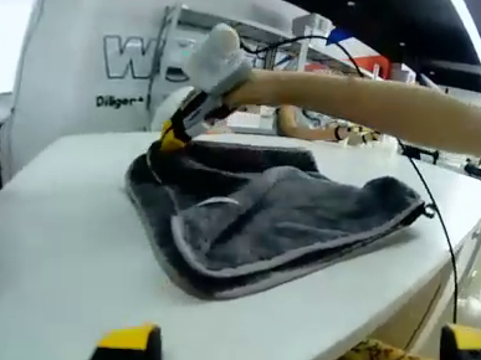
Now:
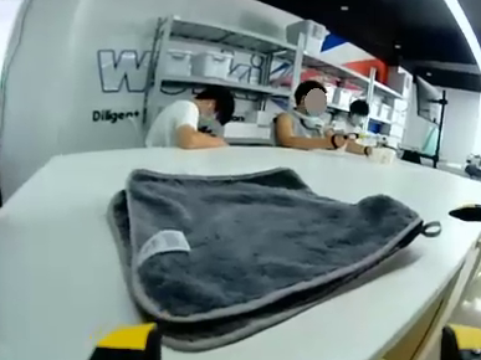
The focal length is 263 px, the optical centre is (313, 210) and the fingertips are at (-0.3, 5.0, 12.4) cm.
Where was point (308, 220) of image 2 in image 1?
[319, 196]
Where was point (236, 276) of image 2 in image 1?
[257, 236]
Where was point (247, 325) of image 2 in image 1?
[271, 278]
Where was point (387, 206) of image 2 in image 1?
[393, 186]
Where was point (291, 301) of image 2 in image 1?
[310, 258]
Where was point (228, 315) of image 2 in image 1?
[253, 271]
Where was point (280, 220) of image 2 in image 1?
[292, 194]
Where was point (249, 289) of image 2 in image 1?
[271, 247]
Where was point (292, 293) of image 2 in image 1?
[311, 252]
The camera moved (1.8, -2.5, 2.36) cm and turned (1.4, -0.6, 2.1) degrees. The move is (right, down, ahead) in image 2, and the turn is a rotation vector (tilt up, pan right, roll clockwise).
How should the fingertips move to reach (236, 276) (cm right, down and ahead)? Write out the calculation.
In image 1: (257, 236)
Lens distortion: too large to triangulate
Depth ≈ 21.0 cm
Right of the camera ≈ -6.5 cm
Down from the camera ≈ 5.5 cm
From the fingertips = (right, down, depth) - fingertips = (-6.5, 5.5, 21.0) - (-0.3, 5.0, 12.4) = (-6.2, 0.5, 8.6) cm
Would closing now pinch that exact spot? no
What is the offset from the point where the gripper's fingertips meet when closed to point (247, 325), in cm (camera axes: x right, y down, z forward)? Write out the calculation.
In image 1: (271, 278)
Lens distortion: too large to triangulate
Depth ≈ 16.9 cm
Right of the camera ≈ -4.6 cm
Down from the camera ≈ 8.1 cm
From the fingertips = (right, down, depth) - fingertips = (-4.6, 8.1, 16.9) - (-0.3, 5.0, 12.4) = (-4.3, 3.1, 4.5) cm
Would closing now pinch that exact spot? no
